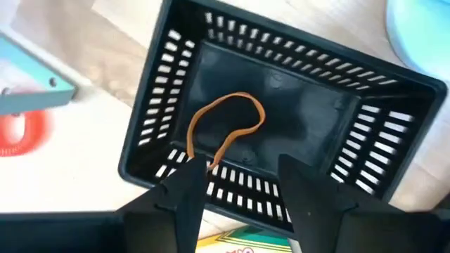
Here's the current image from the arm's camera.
need to line the fingers up with the black basket near x=394, y=133, which way, left or right?
Answer:
Right!
Please report the distance between the lens and the black basket near x=394, y=133. No need to be exact.
Answer:
The depth is 5 inches.
